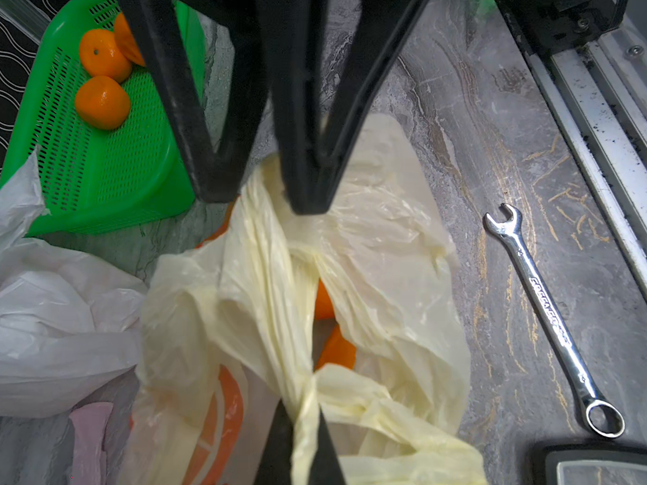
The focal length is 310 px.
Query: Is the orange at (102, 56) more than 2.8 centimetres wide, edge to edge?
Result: Yes.
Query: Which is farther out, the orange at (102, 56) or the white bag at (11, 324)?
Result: The orange.
